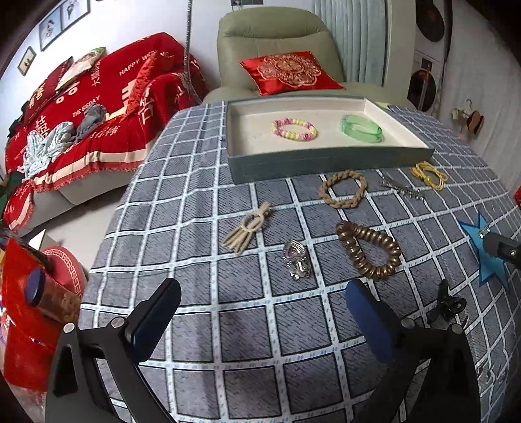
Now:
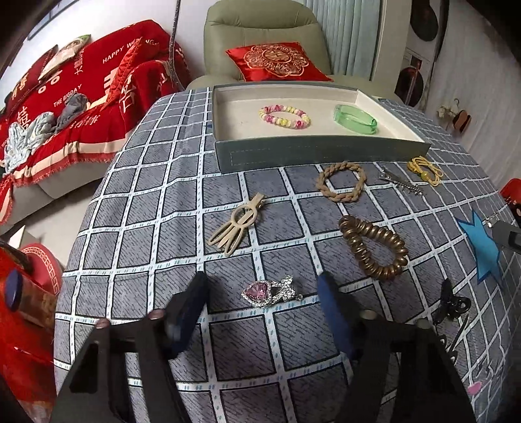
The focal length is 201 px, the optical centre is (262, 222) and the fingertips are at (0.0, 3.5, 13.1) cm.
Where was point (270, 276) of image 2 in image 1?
[272, 273]
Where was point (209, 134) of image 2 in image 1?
[224, 148]
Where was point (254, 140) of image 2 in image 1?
[264, 154]
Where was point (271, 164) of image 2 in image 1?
[279, 175]
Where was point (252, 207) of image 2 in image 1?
[260, 214]
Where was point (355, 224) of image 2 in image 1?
[351, 228]
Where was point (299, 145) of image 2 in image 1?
[305, 157]
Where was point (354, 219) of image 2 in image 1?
[351, 224]
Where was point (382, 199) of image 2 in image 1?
[381, 205]
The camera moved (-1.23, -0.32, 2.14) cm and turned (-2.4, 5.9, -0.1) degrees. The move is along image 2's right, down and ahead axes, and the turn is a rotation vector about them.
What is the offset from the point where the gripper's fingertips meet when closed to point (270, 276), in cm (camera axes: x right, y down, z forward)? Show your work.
Match in image 1: (272, 273)
Lens distortion: small
Corrected for the turn = (272, 273) rotated by (2.4, -5.9, 0.1) degrees = (251, 264)
Shift in x = 251 - 270 = -19 px
Pixels from centre = 251 - 262 = -11 px
Depth = (focal length × move right - pixels from centre × move ahead) / shift = (201 × (-1.23) - (-11) × 2.14) / (-19) = (-247.23 - (-23.54)) / (-19) = -223.69 / (-19) = 11.8 cm
Right of the camera = (x - centre x) × depth / focal length = (270 - 262) × 11.8 / 201 = 0.5 cm
Down from the camera = (y - centre y) × depth / focal length = (276 - 222) × 11.8 / 201 = 3.2 cm
Offset = (right, down, depth) - fingertips = (0.5, 3.2, 11.8) - (0.0, 3.5, 13.1) = (0.5, -0.3, -1.3) cm
Between the fingers? yes
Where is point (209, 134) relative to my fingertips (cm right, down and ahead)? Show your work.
Match in image 1: (224, 148)
Lens distortion: small
Corrected for the turn = (224, 148) rotated by (2.4, -5.9, 0.1) degrees = (201, 136)
Shift in x = 201 - 209 = -8 px, too small to triangulate
Depth ≈ 23.3 cm
Right of the camera ≈ -6.8 cm
Down from the camera ≈ -11.3 cm
Offset = (right, down, depth) - fingertips = (-6.8, -11.3, 23.3) - (0.0, 3.5, 13.1) = (-6.8, -14.8, 10.2) cm
Between the fingers? no
